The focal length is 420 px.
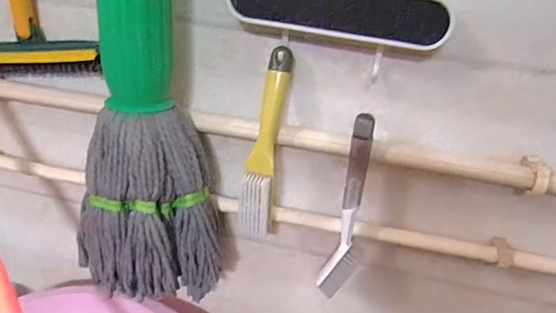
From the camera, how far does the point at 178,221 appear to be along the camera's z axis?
51.2 cm

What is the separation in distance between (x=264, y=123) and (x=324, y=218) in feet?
0.57

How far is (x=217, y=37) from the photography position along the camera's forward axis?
1.633 ft

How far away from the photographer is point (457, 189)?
0.52m

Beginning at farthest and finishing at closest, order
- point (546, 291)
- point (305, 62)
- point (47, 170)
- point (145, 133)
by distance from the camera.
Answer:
point (47, 170) > point (546, 291) > point (305, 62) > point (145, 133)

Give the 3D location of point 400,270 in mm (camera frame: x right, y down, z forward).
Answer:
(171, 159, 585)

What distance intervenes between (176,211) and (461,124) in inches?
13.72

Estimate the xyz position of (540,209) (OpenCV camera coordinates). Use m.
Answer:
(0.310, 0.062, 0.496)

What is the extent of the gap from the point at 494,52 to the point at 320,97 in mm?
192

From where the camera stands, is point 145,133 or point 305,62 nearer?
point 145,133

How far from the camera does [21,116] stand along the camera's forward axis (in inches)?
24.00

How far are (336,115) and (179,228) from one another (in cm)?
23.6

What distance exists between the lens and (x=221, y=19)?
489 mm

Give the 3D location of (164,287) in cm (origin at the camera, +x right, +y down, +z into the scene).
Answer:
(-14.2, 16.4, 52.5)

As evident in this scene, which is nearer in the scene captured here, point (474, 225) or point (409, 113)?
point (409, 113)

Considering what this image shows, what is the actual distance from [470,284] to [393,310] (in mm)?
121

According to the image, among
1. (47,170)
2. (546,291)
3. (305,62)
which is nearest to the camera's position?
(305,62)

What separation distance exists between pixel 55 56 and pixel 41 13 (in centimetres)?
5.8

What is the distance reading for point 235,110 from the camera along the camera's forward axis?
0.52 m

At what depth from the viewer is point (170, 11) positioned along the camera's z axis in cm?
43.1

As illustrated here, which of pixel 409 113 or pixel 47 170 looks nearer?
pixel 409 113

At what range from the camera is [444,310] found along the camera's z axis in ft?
2.04

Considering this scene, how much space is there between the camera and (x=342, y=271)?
51.8cm
